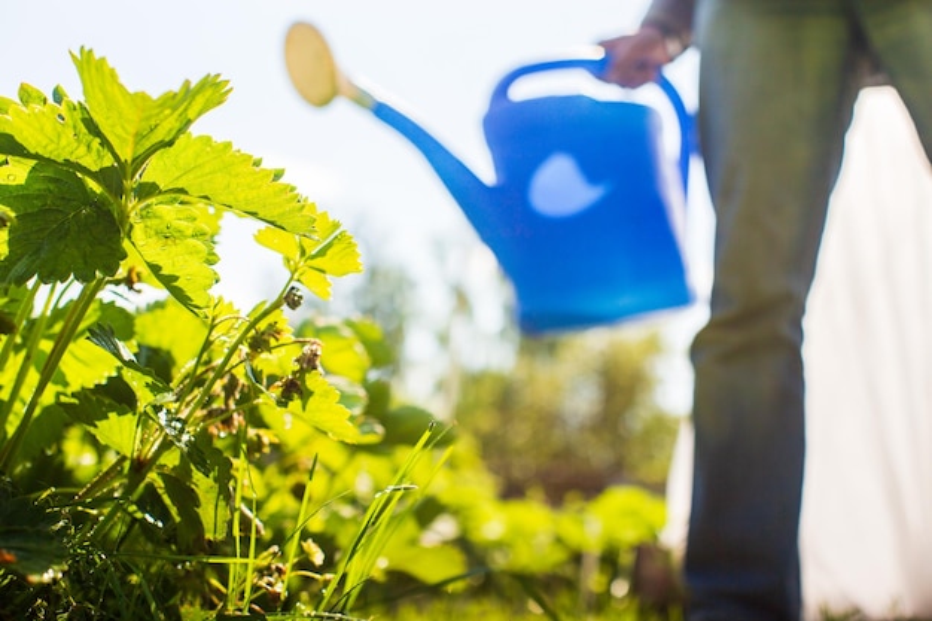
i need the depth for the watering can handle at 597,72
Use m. 1.853 meters
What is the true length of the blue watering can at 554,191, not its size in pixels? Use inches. 23.1 inches
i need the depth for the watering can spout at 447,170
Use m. 1.668 meters
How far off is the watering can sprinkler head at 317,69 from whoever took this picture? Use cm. 166.5 centimeters
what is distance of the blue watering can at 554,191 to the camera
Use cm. 179.0 centimeters
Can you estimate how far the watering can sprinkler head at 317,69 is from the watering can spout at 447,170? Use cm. 18.7 centimeters
